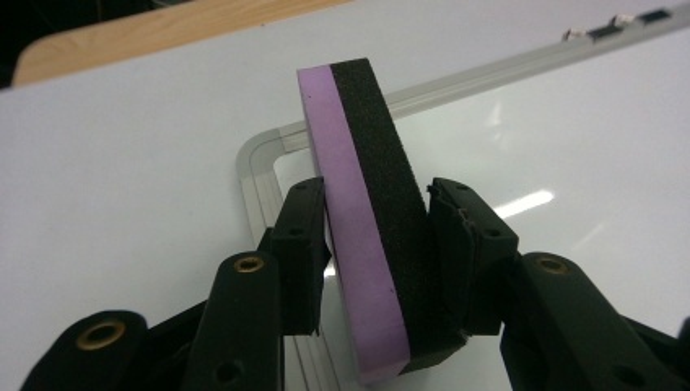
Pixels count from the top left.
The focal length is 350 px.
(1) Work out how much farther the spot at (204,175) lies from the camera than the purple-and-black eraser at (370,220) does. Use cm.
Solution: 9.8 centimeters
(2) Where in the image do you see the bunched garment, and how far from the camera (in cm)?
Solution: bunched garment not visible
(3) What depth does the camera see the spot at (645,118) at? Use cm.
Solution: 17.1 centimeters
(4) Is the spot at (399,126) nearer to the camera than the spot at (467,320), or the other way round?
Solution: the spot at (467,320)
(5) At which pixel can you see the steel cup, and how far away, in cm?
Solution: no steel cup visible
